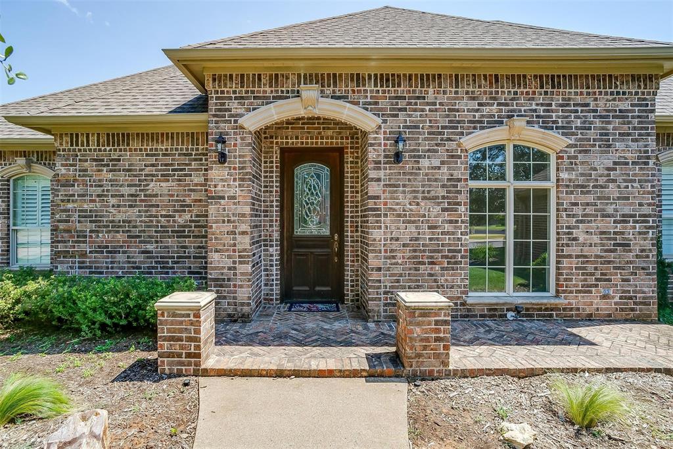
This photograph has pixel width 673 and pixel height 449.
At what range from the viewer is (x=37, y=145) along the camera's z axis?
6520 millimetres

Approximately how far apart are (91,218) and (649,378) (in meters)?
8.05

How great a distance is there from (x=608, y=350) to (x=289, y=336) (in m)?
3.90

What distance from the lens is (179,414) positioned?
2.82m

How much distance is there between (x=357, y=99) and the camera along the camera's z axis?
5055 mm

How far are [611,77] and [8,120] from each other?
961cm

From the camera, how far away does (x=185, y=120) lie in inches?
219

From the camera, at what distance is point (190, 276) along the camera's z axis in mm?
5898

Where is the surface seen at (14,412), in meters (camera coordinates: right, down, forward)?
(-2.56, 1.50, 2.66)

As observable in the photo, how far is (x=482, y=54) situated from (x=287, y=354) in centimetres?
486

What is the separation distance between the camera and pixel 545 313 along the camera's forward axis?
5.20m

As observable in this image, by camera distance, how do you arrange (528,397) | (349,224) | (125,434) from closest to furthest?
(125,434), (528,397), (349,224)

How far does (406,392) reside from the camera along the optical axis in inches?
123

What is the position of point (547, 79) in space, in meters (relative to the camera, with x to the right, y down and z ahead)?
(3.25, -2.23, 5.14)

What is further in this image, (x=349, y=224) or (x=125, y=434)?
(x=349, y=224)

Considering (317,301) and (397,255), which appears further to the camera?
(317,301)

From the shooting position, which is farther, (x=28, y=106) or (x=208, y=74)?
(x=28, y=106)

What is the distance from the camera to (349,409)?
289 centimetres

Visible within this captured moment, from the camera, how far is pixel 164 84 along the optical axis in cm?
698

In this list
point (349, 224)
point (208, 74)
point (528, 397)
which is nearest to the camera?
point (528, 397)

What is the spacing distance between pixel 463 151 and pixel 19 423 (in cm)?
574

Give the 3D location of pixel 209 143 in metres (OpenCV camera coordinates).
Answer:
(-1.91, -1.21, 5.04)

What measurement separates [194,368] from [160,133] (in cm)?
420
